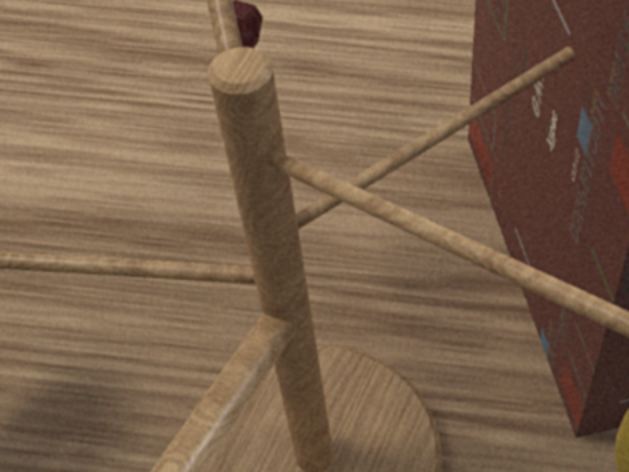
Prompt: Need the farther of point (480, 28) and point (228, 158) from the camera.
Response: Point (480, 28)

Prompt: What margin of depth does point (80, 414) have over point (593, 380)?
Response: About 8.1 centimetres

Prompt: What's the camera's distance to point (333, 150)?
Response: About 62.7 centimetres

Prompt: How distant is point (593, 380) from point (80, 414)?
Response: About 25.2 centimetres

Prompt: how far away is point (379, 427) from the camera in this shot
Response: About 50.8 centimetres

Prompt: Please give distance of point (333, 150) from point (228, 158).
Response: About 31.3 centimetres

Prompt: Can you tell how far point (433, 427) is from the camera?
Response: About 50.6 centimetres

